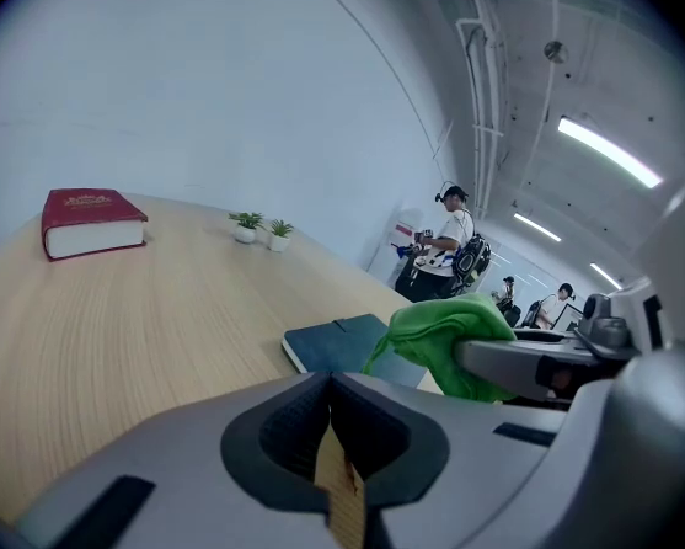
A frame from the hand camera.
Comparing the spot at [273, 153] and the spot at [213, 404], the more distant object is the spot at [273, 153].
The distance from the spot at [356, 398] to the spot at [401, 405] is 2.3 centimeters.
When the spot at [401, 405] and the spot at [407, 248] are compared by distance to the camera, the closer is the spot at [401, 405].
